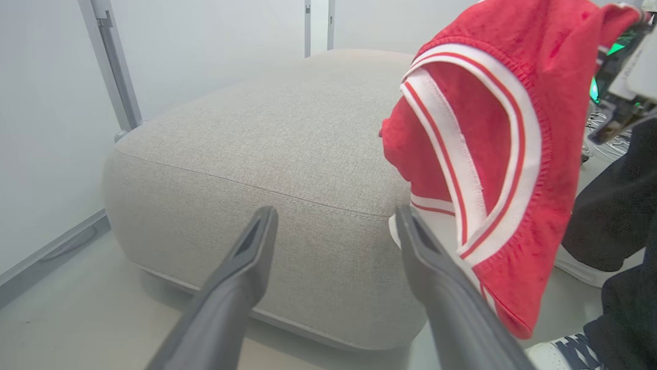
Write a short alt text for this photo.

A gripper's view of a red garment with white trim hanging beside a grey upholstered seat.

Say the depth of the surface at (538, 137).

Roughly 16.1cm.

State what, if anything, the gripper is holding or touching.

Nothing is held between the gripper's two fingers, though the right finger overlaps the red and white fabric in view and may be touching it.

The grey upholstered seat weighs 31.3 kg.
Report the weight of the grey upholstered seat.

The grey upholstered seat weighs 31.3 kg.

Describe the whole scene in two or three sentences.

A large, rounded grey upholstered seat stands on a pale floor in front of white panels. On the right, a red piece of fabric with white and red striped trim hangs in front of it, and part of a person in dark trousers is visible at the edge. Two dark gripper fingers reach in from the bottom of the view.

